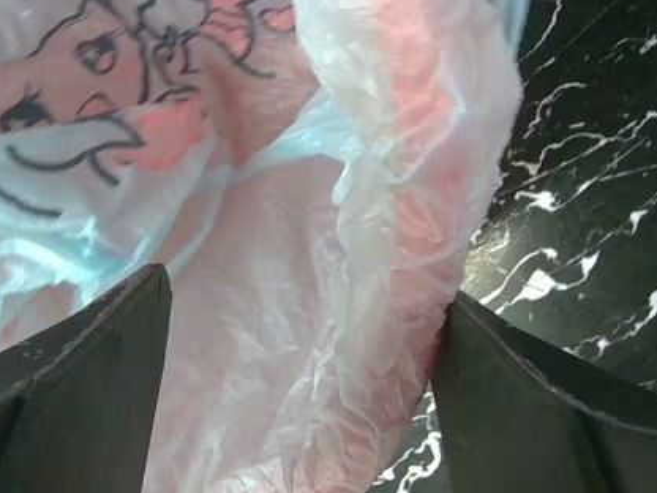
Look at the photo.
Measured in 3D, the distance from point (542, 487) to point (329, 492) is 6.8 cm.
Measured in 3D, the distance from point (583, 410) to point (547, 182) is 29.2 cm.
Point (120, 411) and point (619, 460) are 8.4 cm apart.
